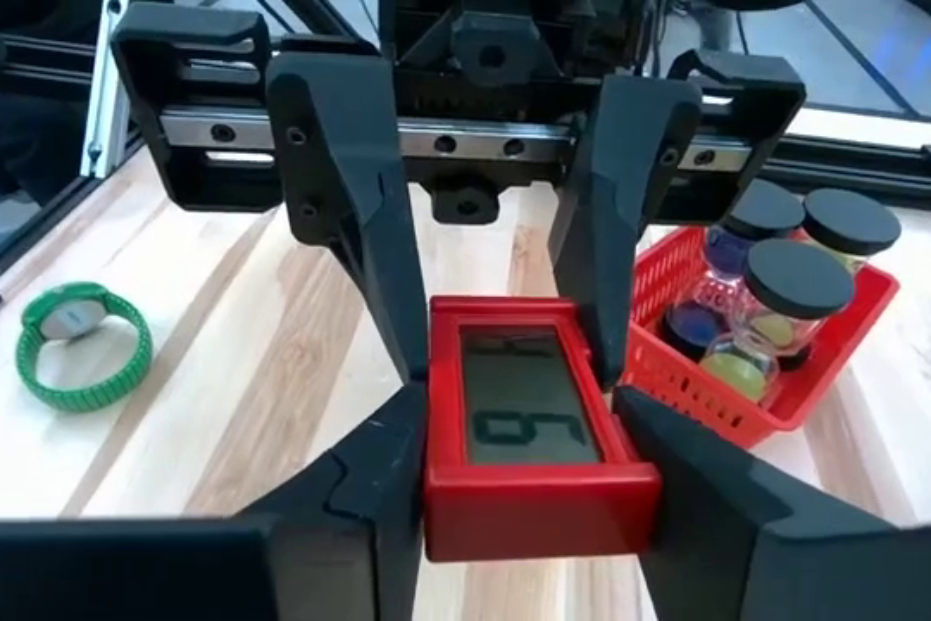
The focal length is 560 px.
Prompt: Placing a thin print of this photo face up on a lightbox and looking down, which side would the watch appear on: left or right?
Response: Left

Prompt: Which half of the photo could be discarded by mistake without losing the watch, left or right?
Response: Right

